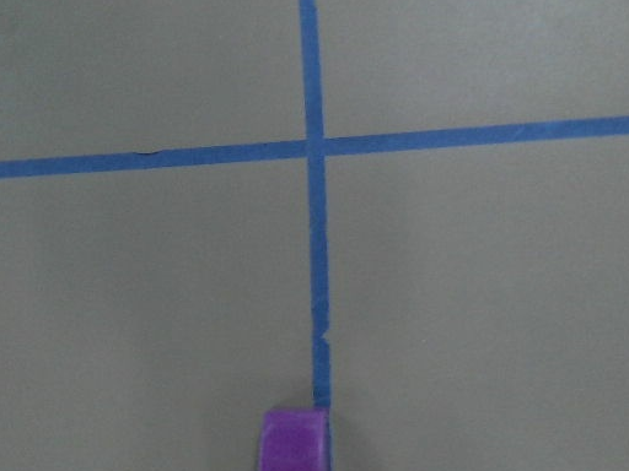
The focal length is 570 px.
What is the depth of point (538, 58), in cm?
30.5
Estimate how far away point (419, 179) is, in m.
0.308
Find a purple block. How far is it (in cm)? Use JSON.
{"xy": [293, 455], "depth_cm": 27.0}
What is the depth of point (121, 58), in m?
0.329
